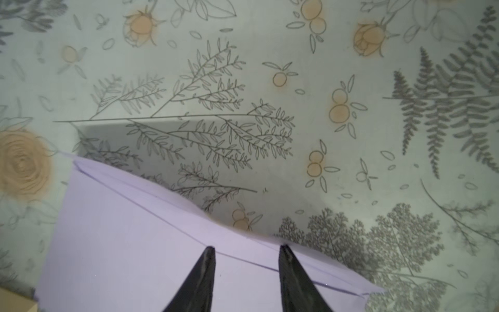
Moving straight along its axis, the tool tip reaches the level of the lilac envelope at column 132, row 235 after 21 millimeters.
